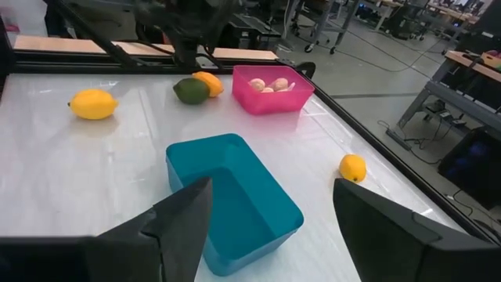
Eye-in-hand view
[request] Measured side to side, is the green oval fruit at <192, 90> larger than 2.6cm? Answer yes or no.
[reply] Yes.
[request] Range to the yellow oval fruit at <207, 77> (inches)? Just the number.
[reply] 22.8
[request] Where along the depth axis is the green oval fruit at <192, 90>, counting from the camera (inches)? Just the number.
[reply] 21.4
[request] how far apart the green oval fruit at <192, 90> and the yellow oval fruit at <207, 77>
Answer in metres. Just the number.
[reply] 0.058
